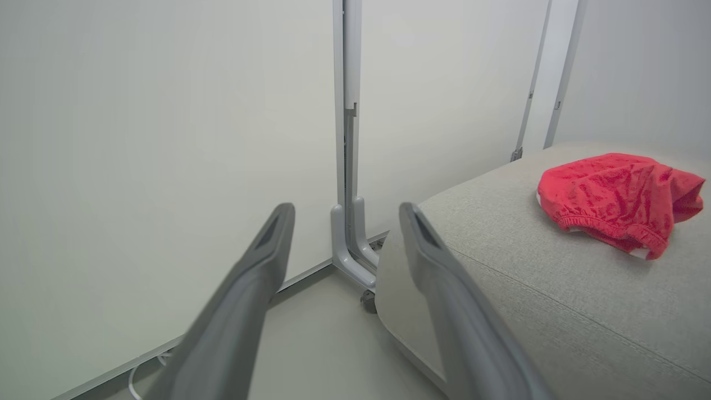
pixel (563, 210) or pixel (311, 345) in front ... pixel (563, 210)
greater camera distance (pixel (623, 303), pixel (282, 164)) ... pixel (282, 164)
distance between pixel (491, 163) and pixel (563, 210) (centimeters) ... 100.9
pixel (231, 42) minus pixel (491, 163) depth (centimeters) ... -84.4
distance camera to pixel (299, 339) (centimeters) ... 64.9
